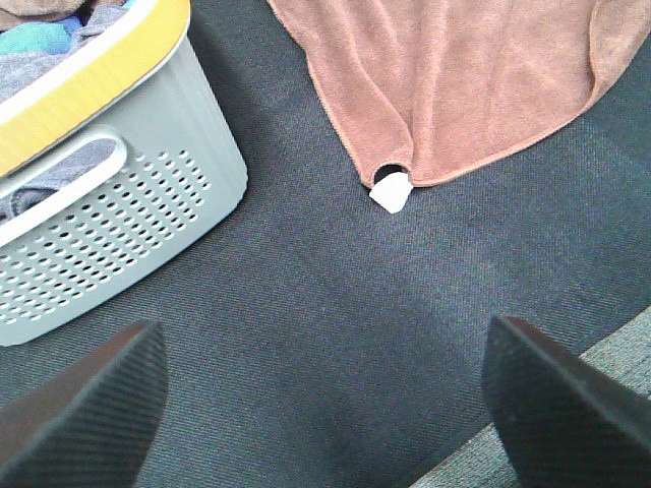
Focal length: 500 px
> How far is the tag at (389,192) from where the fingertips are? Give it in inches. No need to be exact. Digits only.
10
